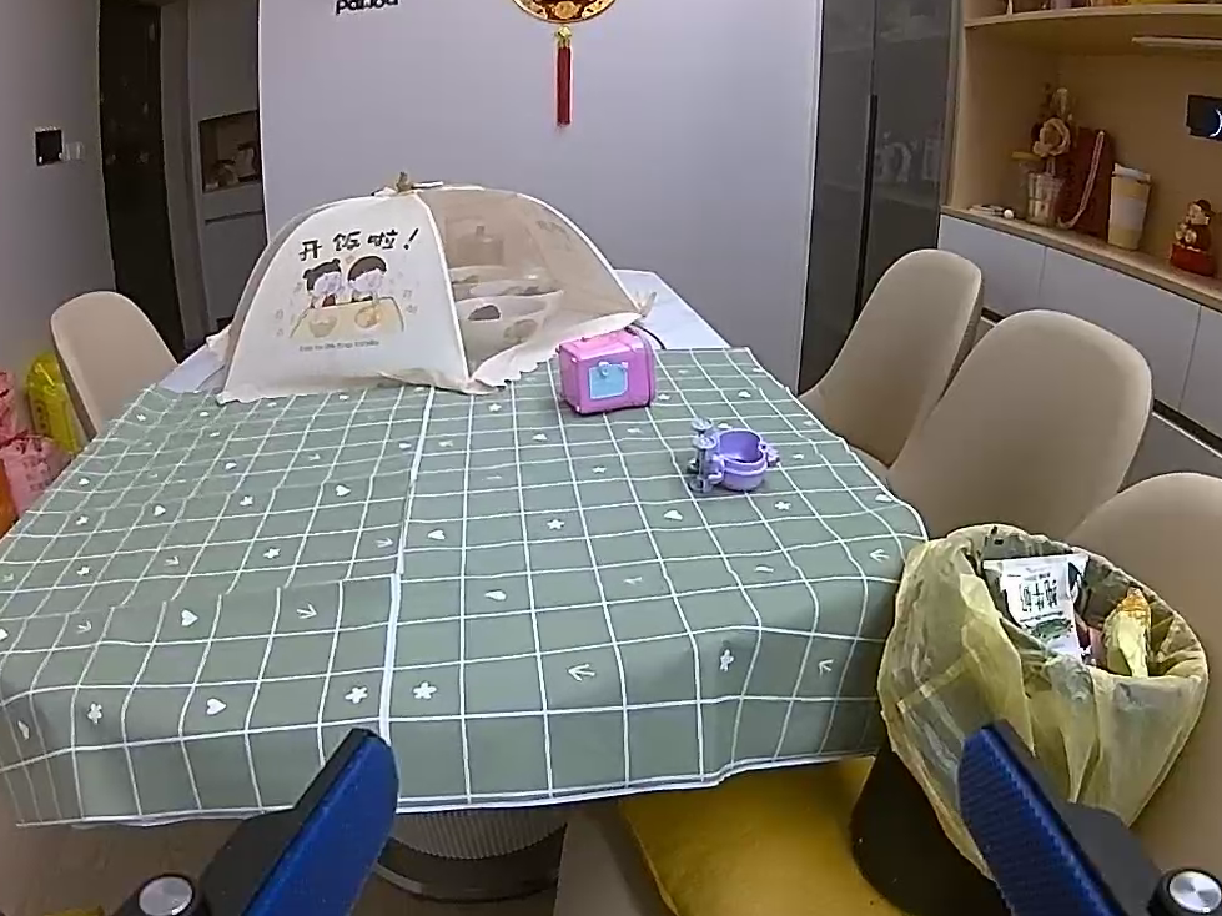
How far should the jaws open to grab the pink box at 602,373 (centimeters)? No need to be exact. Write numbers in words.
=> Eleven centimetres.
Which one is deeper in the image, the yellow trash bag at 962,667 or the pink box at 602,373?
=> The pink box.
